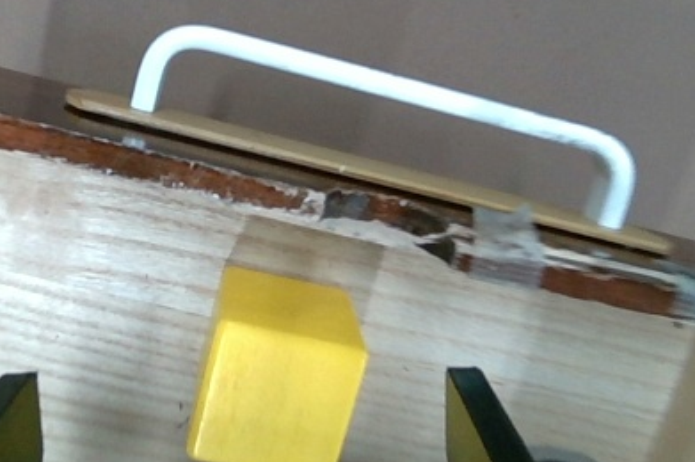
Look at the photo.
### If I flick the handle sideways toward whichever left-or-right border of the image is closest, does it go right or left?
[1] right
[2] left
1

### If the image is covered over from the top downward, is the handle hidden before the yellow block at 287,359?
[1] yes
[2] no
1

### After a quarter turn to the right, which edge would the handle be closer to, the bottom or top?
[1] top
[2] bottom
2

